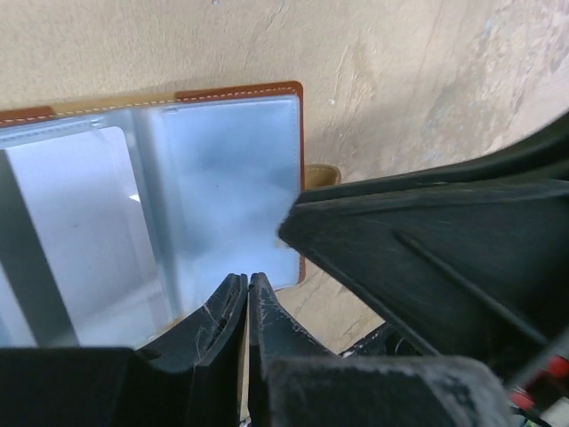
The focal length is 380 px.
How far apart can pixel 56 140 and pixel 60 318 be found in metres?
0.07

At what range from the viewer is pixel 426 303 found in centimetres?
11.7

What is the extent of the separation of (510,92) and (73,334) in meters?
0.36

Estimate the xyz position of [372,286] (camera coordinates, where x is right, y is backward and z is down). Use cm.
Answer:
(2.7, -12.0, 2.3)

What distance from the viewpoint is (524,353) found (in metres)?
0.10

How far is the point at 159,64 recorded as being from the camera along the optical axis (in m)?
0.14

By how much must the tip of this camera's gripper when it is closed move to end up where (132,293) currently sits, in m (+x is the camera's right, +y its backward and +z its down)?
(-0.047, -0.004, 0.006)

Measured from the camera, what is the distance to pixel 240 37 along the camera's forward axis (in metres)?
0.16

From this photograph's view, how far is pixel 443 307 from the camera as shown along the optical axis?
0.12m

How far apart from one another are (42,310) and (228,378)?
0.08m

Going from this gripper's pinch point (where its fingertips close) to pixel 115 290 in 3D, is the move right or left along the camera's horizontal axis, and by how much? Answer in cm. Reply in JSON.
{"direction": "left", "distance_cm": 5.2}

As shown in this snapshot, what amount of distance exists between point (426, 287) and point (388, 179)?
4.1cm

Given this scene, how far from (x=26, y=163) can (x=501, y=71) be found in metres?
0.34

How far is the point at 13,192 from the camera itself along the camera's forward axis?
0.12 meters

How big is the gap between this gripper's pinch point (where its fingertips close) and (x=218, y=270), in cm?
2.8

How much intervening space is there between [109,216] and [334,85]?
0.13 m

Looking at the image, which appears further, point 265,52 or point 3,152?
point 265,52

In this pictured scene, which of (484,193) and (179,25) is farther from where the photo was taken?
(179,25)

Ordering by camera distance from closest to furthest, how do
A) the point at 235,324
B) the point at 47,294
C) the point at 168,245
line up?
the point at 235,324, the point at 47,294, the point at 168,245

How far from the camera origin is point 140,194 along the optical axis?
0.14 m

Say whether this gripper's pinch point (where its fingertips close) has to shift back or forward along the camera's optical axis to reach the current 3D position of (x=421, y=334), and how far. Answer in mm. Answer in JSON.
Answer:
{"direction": "back", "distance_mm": 28}

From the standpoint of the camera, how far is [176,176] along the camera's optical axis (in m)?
0.15

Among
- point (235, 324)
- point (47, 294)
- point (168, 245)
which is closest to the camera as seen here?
point (235, 324)

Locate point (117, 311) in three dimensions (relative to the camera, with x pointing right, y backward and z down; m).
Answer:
(-0.067, -0.150, 0.039)

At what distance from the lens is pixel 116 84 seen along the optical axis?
13.6 cm

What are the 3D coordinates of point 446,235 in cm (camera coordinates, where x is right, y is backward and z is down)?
(4.7, -11.2, 0.6)

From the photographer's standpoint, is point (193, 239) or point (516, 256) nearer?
point (516, 256)
